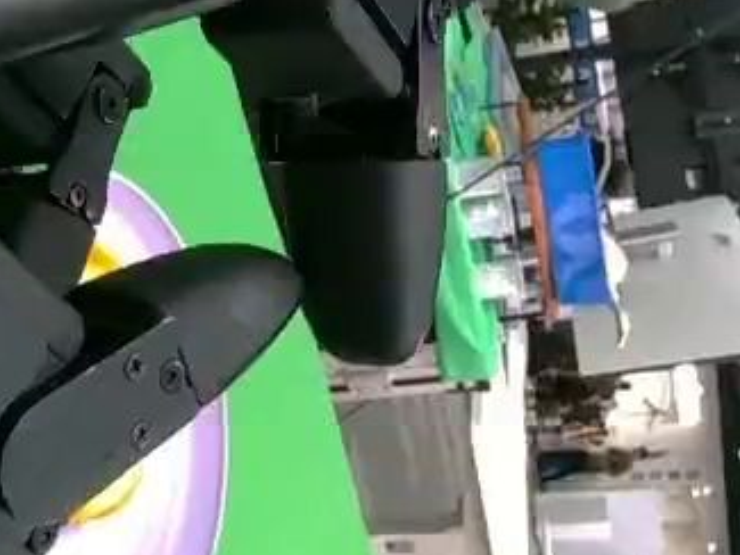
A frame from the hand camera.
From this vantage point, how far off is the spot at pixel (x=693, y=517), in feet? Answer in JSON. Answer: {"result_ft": 19.1}
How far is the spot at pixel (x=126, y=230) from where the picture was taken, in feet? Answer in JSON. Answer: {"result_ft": 1.3}
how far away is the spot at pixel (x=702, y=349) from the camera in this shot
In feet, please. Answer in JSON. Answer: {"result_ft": 4.8}
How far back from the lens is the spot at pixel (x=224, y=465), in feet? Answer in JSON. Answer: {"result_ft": 1.4}
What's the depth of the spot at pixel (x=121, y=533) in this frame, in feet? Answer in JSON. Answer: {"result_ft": 1.3}
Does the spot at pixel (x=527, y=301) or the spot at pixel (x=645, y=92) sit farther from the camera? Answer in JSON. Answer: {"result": "spot at pixel (x=645, y=92)"}
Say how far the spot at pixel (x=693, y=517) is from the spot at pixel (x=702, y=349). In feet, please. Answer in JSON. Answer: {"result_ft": 15.8}
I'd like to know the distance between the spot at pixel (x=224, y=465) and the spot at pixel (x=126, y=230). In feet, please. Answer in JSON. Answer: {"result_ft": 0.4}
